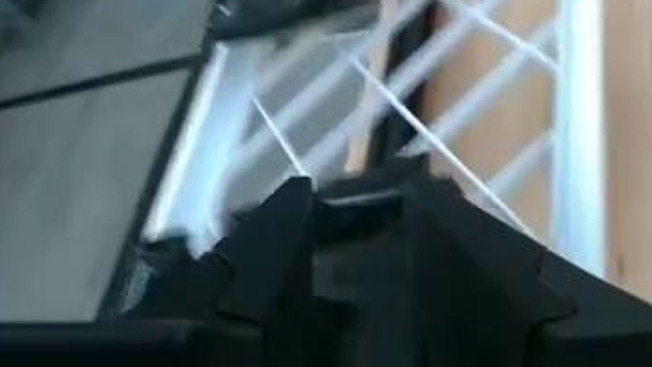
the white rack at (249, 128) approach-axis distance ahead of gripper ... 106mm
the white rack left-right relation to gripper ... left
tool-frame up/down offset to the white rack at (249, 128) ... down by 28mm
